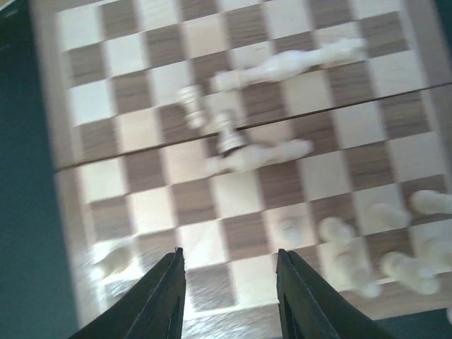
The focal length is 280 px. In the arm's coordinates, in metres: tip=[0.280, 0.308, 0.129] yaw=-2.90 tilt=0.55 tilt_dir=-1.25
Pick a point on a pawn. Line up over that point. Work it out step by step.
Pawn: at (410, 271)
Going straight down, the gripper lands at: (237, 232)
Gap right in the picture ≈ 0.098 m
Gap up in the picture ≈ -0.018 m
Picture right, in the arm's axes = (cos(yaw), sin(yaw)) = (cos(-2.90), sin(-2.90)) = (-0.971, -0.239)
Picture up, in the arm's axes = (-sin(yaw), cos(yaw)) = (0.239, -0.971)
Move = gap right × picture right + gap up × picture up = 0.098 × (-0.971, -0.239) + (-0.018) × (0.239, -0.971) = (-0.099, -0.006) m
Goal = tip + move = (0.280, 0.308) + (-0.099, -0.006) = (0.181, 0.302) m
Length of the move = √((-0.099)² + (-0.006)²) = 0.099 m
Lined up already (within 0.02 m)? 0.099 ≥ 0.02, so no
